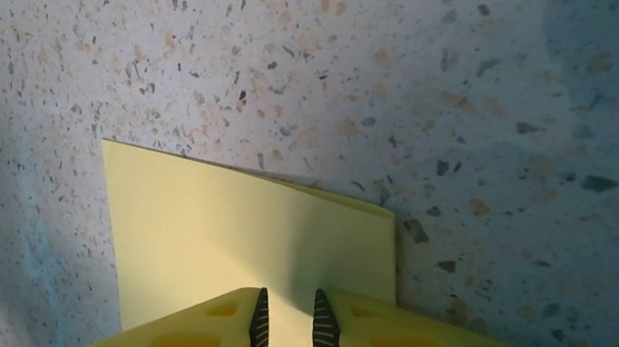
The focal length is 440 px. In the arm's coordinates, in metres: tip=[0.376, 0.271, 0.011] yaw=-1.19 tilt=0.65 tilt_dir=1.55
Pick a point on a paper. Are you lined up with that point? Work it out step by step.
Paper: at (203, 231)
Going straight down, the gripper lands at: (303, 301)
Gap right in the image ≈ -0.031 m
Gap up in the image ≈ 0.008 m
Image right, in the arm's axes = (cos(yaw), sin(yaw)) = (cos(-1.19), sin(-1.19)) = (0.372, -0.928)
Image up, in the arm's axes = (-sin(yaw), cos(yaw)) = (0.928, 0.372)
Move = gap right · image right + gap up · image up = -0.031 · (0.372, -0.928) + 0.008 · (0.928, 0.372) = (-0.004, 0.032) m
Goal = tip + move = (0.376, 0.271) + (-0.004, 0.032) = (0.372, 0.303) m
Length of the move = √((-0.004)² + 0.032²) = 0.032 m
Lined up (within 0.02 m)? 0.032 ≥ 0.02, so no
